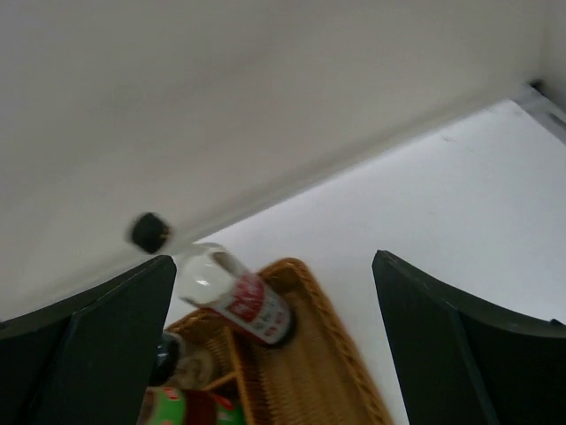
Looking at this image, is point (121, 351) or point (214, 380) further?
point (214, 380)

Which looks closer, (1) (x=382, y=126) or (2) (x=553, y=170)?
(2) (x=553, y=170)

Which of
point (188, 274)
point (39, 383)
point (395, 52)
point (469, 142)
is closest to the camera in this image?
point (39, 383)

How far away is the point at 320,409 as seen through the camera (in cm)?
38.1

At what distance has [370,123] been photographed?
55.0 centimetres

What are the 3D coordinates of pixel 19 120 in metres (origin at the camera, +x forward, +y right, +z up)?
(0.457, -0.353, 0.126)

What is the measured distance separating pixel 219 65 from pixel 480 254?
0.40m

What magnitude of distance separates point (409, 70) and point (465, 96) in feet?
0.37

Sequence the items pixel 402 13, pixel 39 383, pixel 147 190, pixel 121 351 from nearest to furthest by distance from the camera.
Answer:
pixel 39 383 → pixel 121 351 → pixel 402 13 → pixel 147 190

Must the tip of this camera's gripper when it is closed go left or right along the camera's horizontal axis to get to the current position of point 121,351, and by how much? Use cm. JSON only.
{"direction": "left", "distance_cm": 4.2}

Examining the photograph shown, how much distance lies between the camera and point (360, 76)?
1.589ft

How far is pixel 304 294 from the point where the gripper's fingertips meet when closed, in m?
0.34

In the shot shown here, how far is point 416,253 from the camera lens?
17.67 inches

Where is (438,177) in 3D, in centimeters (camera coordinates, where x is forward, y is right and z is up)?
(50.5, 22.4, 5.5)

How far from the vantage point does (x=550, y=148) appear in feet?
1.50

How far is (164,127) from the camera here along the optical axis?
0.50 m

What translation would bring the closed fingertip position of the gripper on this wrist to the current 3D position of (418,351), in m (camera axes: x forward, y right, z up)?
(-0.050, 0.043, -0.020)

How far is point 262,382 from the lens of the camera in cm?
42.1

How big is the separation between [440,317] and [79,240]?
71.1 cm

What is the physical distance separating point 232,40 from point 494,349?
0.44 meters

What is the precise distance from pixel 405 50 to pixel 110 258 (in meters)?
0.65

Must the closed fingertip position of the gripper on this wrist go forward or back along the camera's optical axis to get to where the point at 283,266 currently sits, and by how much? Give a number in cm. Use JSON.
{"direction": "forward", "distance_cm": 30.3}

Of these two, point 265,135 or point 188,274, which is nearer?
point 188,274

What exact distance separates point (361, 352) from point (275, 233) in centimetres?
24.0

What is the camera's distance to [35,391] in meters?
0.07

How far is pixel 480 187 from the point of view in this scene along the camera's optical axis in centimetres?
46.6

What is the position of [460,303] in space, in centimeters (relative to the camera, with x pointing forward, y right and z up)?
(8.7, 4.5, -2.2)
